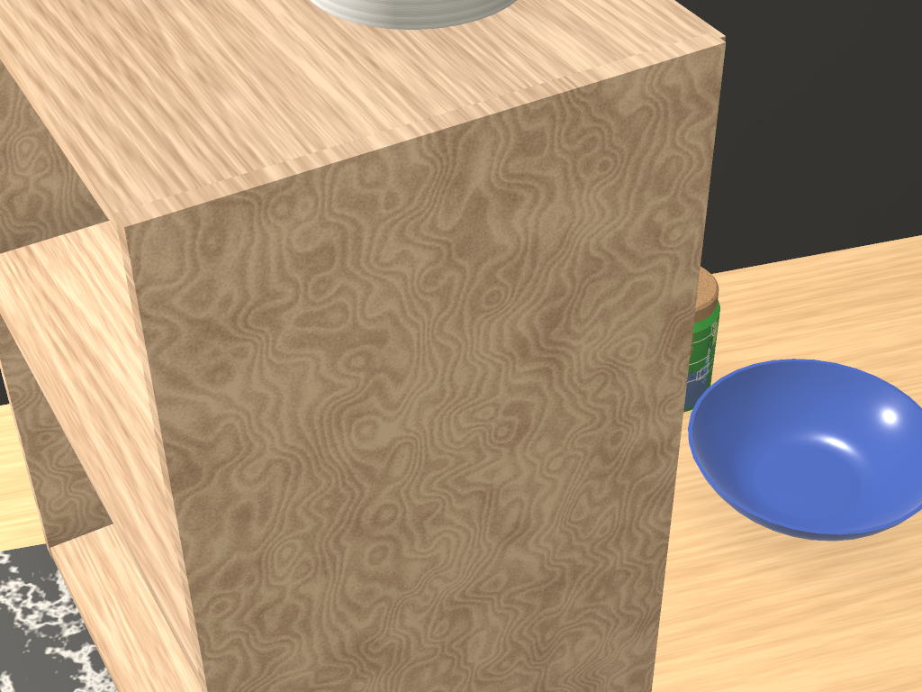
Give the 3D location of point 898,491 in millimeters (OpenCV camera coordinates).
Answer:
(315, 105, 1122)

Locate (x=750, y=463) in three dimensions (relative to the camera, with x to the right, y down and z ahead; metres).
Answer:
(0.215, 0.087, 1.158)

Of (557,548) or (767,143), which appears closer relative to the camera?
(557,548)

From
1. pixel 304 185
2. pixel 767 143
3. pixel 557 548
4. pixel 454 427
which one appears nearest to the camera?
pixel 304 185

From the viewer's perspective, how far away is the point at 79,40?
2.047 feet

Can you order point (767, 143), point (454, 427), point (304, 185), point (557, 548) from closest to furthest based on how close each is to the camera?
1. point (304, 185)
2. point (454, 427)
3. point (557, 548)
4. point (767, 143)

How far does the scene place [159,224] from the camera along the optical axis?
0.532 metres

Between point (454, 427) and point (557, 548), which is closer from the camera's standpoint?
point (454, 427)

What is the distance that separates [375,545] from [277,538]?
5.3cm

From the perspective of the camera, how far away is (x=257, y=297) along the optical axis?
0.572 metres

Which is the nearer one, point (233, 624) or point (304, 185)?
point (304, 185)

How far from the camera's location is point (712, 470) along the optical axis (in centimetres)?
112.7

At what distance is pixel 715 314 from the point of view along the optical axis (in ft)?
3.815

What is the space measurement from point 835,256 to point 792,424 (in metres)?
0.237

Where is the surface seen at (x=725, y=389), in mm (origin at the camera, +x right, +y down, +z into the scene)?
(199, 33, 1171)

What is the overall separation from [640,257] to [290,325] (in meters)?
0.164

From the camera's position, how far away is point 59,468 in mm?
1054

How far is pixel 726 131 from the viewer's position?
59.01 inches

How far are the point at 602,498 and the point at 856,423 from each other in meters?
0.479

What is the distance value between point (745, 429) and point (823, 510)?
90mm

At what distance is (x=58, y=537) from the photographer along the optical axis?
3.576 feet

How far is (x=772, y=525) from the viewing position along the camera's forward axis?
1061 mm

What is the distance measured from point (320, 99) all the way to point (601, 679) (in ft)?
1.316
